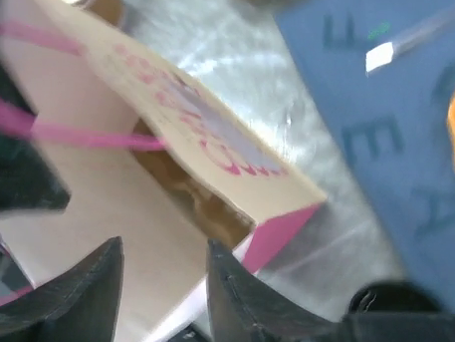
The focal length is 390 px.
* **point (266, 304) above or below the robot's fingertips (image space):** below
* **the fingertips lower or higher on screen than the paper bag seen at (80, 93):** lower
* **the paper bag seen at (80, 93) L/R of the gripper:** left
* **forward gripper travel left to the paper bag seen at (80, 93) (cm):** 22.9
